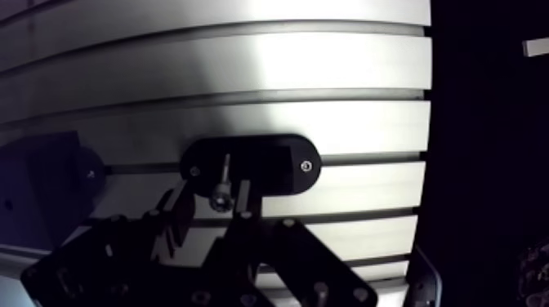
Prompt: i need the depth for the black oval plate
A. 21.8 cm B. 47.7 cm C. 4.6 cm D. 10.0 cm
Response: A. 21.8 cm

